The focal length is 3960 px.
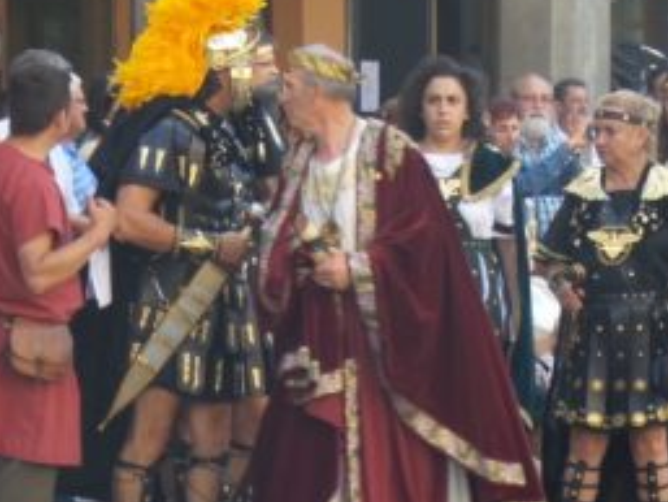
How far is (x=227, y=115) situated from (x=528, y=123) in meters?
6.62

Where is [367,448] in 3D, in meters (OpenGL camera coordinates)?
(0.11, -0.64, -12.84)

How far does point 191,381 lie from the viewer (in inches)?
510

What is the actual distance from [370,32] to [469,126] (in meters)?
16.8

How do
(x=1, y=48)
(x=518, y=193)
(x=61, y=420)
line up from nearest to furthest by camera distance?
(x=61, y=420) < (x=518, y=193) < (x=1, y=48)

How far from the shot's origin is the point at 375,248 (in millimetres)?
12900

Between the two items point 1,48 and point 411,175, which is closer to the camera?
point 411,175

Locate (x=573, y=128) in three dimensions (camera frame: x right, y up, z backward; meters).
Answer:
(1.27, 0.65, -21.10)

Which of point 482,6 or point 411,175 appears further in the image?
point 482,6

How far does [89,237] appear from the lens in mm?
12376

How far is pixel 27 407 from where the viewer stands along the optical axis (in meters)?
12.5

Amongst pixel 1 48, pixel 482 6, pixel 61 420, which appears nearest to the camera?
pixel 61 420

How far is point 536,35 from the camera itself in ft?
89.4

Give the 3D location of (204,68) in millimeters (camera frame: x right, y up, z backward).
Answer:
(-431, 604, -13135)

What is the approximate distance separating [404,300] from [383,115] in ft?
11.3

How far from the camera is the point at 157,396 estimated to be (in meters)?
13.0

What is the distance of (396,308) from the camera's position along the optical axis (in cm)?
1290

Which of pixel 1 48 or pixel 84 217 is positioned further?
pixel 1 48

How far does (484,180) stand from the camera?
14536 millimetres

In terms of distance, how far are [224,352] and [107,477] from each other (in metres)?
0.89

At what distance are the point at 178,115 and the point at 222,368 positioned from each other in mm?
842

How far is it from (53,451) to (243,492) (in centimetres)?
98

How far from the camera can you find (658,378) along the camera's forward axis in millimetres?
14067
